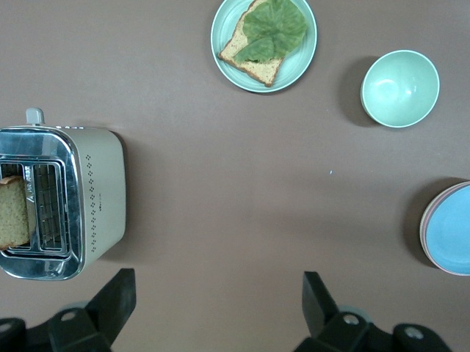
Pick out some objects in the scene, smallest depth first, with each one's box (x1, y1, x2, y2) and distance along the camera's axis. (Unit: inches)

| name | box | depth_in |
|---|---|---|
| silver toaster | [0, 108, 126, 280] | 17.3 |
| bread slice | [0, 176, 29, 251] | 17.6 |
| green lettuce leaf | [234, 0, 307, 62] | 20.9 |
| mint green bowl | [361, 50, 440, 128] | 21.2 |
| blue plate | [211, 0, 317, 93] | 21.6 |
| bread slice | [218, 0, 283, 87] | 21.7 |
| blue plate | [422, 186, 470, 275] | 22.2 |

